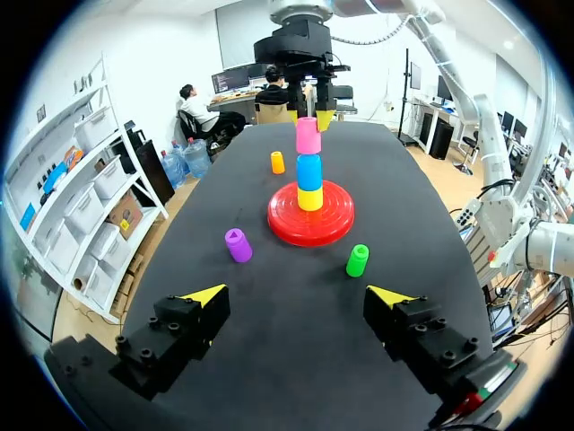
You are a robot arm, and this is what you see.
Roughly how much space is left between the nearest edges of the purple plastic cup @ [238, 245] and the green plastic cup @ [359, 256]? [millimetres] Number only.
156

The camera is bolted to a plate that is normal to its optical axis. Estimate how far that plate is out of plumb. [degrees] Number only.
44

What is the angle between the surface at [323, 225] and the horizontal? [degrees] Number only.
4

